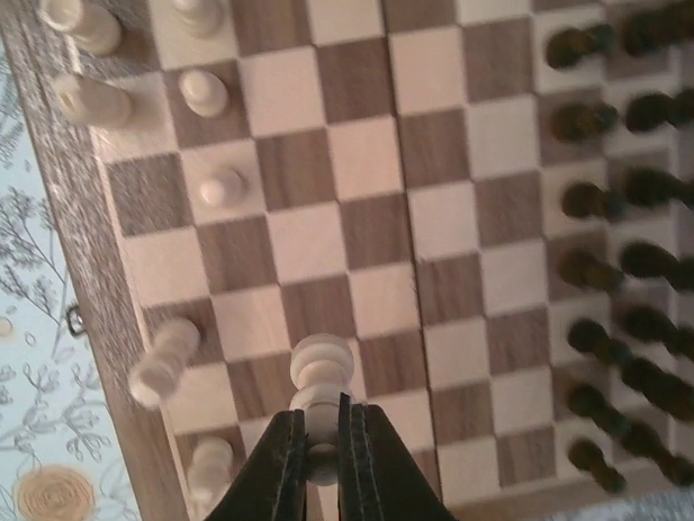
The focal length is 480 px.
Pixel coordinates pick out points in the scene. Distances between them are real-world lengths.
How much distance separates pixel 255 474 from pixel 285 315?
0.145 meters

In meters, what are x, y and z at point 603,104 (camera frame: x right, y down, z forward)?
(0.102, -0.062, 0.196)

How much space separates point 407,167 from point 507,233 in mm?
54

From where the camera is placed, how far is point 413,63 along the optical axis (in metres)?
0.194

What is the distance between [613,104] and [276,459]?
0.684ft

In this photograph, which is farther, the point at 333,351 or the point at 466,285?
the point at 466,285

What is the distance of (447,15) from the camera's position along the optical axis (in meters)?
0.192

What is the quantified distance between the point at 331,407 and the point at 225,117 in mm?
131

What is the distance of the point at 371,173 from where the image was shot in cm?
20.1

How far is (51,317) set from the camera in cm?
22.1

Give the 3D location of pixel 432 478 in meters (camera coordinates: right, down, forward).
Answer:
(0.041, 0.106, 0.236)

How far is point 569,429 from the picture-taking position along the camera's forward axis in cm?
24.0

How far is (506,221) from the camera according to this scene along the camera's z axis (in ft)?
0.699

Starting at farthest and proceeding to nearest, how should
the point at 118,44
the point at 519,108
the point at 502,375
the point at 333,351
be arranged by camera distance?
the point at 502,375 > the point at 519,108 > the point at 118,44 > the point at 333,351

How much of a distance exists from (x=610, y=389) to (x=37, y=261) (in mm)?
278

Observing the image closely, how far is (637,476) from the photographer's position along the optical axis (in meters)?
0.249

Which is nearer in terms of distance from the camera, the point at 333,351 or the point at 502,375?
the point at 333,351

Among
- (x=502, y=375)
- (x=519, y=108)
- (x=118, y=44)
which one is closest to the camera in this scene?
(x=118, y=44)

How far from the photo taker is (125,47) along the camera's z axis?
0.588ft

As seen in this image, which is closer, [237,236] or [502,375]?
[237,236]

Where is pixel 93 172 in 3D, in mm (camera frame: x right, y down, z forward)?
(-102, -35, 188)

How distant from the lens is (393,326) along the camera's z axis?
216 millimetres

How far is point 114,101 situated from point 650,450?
278mm
